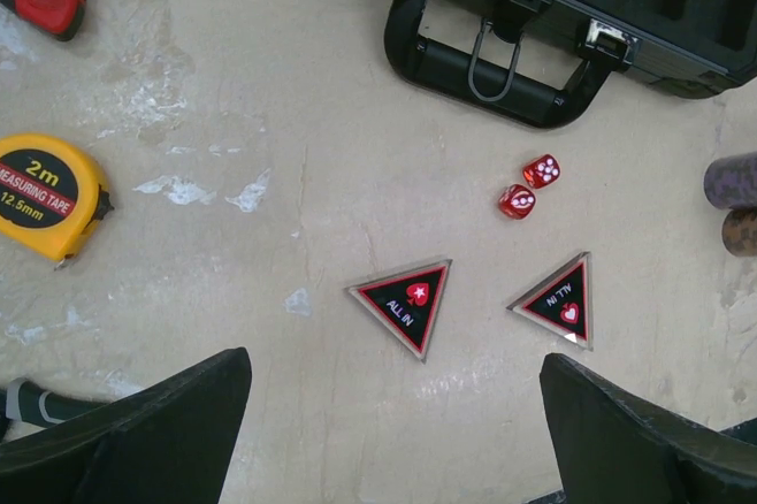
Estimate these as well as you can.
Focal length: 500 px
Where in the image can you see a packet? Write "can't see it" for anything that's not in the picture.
can't see it
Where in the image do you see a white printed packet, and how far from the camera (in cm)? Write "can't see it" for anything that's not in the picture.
can't see it
